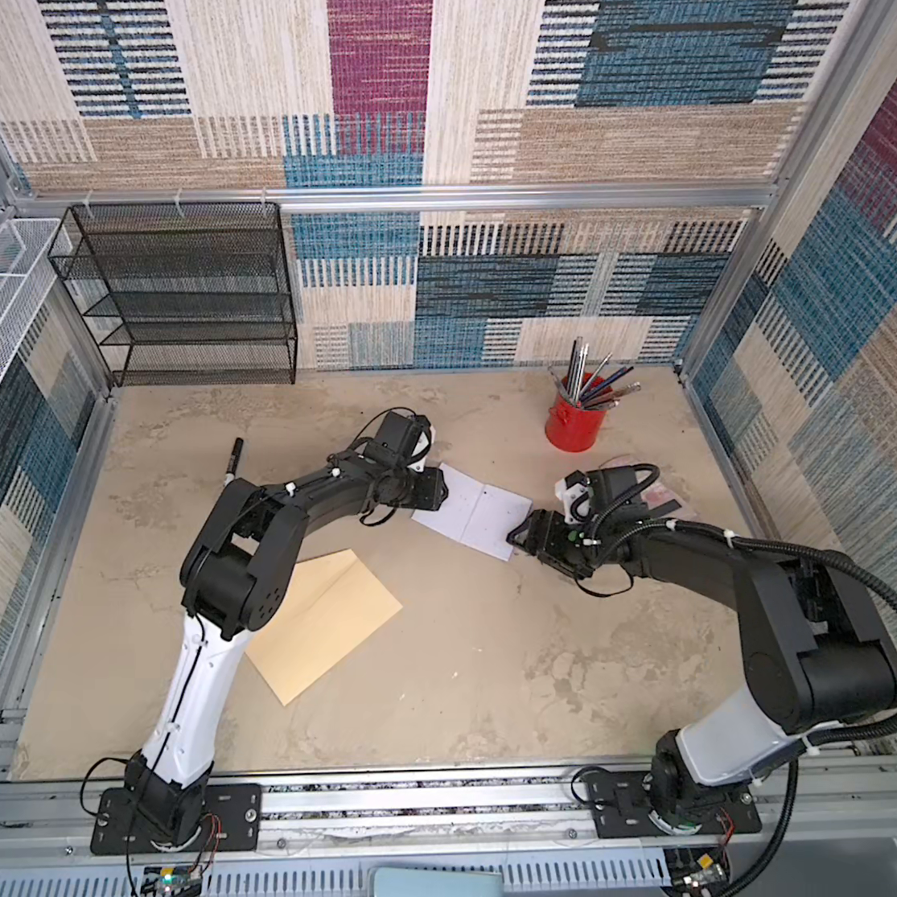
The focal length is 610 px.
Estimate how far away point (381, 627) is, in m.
0.904
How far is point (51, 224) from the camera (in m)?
0.906
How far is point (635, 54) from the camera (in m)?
0.814
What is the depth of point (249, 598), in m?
0.578
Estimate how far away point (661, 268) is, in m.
1.091
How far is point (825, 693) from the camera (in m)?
0.460
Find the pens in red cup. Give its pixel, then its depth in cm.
(590, 387), 106.9 cm
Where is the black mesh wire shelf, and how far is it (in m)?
(166, 287), 1.109 m
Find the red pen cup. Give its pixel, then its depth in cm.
(571, 425), 106.6 cm
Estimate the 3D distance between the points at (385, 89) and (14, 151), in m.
0.553
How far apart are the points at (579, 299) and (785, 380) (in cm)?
36.3
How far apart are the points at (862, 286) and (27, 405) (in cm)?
124.7
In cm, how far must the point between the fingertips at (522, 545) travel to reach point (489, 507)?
9.6
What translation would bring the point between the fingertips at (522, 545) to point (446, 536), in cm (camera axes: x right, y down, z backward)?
-11.6, -0.8, -3.7
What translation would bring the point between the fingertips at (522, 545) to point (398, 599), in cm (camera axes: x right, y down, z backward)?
-19.6, 7.5, 3.9
